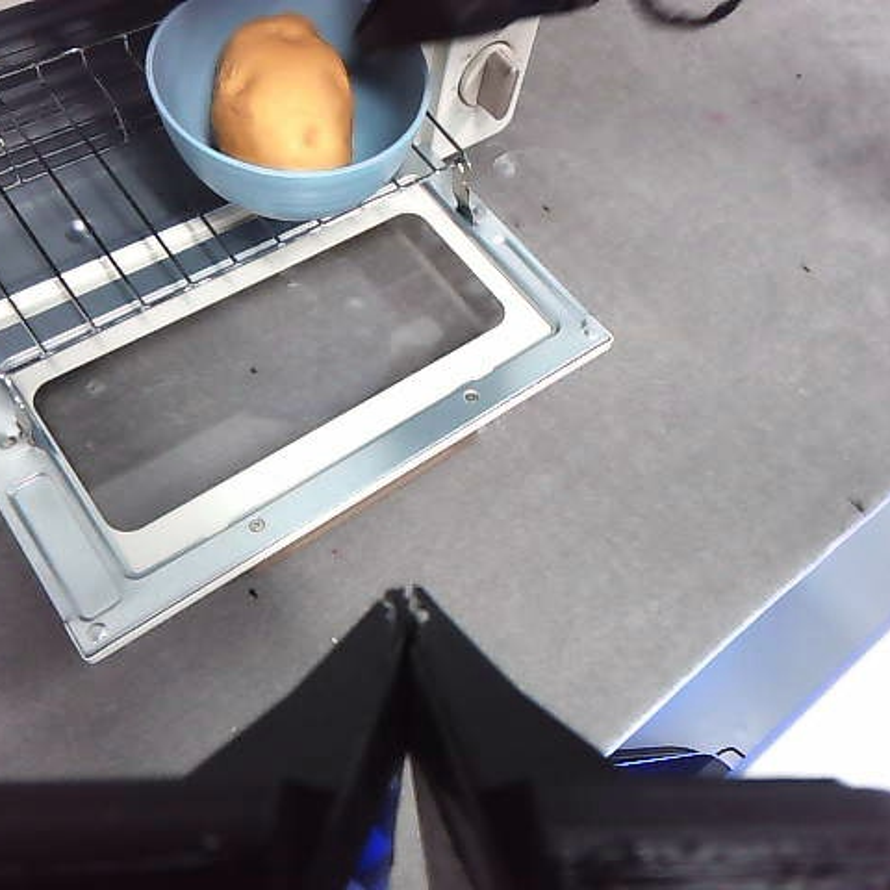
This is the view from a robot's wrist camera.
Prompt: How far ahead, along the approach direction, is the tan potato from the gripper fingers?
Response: 282mm

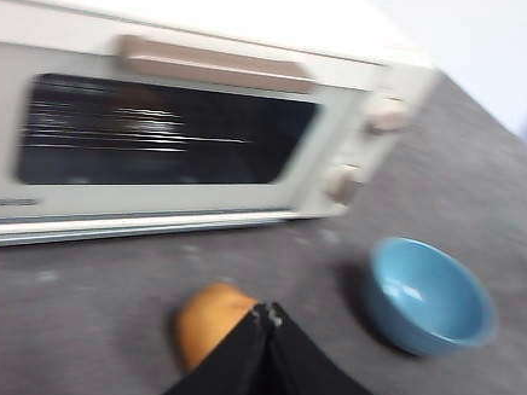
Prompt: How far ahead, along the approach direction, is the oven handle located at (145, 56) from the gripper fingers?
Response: 209mm

